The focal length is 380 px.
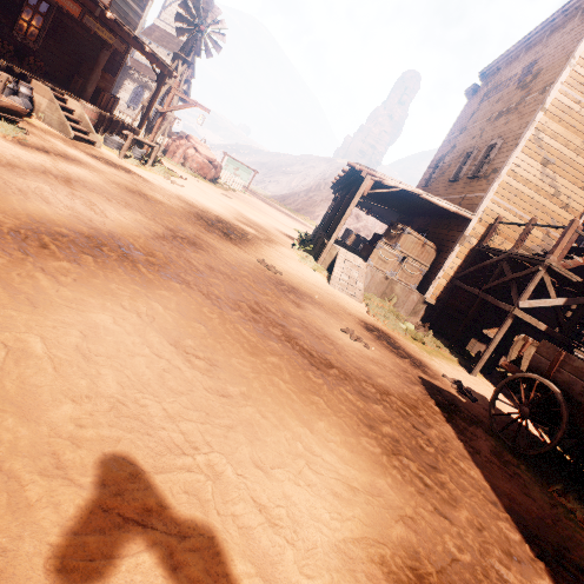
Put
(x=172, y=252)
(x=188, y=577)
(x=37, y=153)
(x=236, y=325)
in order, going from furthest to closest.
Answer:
(x=37, y=153), (x=172, y=252), (x=236, y=325), (x=188, y=577)

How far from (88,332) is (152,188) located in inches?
328

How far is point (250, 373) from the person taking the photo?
3572 millimetres

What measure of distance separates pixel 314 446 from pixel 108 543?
5.41 feet

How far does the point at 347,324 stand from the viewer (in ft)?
24.7

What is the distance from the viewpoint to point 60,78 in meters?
13.4

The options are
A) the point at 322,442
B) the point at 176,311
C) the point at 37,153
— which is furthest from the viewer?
the point at 37,153

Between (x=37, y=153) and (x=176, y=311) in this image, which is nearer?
(x=176, y=311)

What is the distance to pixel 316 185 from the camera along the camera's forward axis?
64108 millimetres

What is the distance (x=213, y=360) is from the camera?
348 centimetres

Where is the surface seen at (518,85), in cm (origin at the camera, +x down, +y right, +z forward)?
(-840, 920, 1424)

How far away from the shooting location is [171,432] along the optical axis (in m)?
2.40

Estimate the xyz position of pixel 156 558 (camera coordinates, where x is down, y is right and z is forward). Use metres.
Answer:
(1.10, -0.56, 1.68)

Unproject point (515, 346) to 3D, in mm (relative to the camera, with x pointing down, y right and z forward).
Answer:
(926, 3843, 6338)

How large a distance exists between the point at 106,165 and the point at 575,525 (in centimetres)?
1140

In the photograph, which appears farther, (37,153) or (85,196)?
(37,153)

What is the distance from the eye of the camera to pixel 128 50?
1514 centimetres

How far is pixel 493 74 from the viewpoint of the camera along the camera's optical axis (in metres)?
18.1

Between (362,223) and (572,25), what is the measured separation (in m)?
43.2

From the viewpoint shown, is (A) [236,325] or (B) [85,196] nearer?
(A) [236,325]

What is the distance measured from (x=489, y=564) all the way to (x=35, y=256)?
450cm

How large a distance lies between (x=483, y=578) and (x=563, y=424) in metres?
3.38

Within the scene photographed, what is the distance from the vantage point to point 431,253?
13.4 metres
